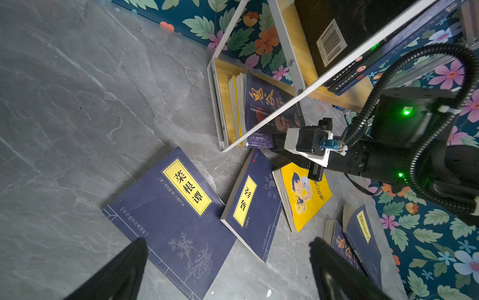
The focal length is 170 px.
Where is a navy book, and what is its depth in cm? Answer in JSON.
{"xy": [170, 208], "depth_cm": 25.5}
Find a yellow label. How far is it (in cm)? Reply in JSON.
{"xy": [177, 173], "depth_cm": 27.1}
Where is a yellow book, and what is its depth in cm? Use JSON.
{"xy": [305, 195], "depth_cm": 42.8}
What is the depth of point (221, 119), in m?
0.35
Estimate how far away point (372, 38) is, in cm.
13.3
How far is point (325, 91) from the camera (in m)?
0.21
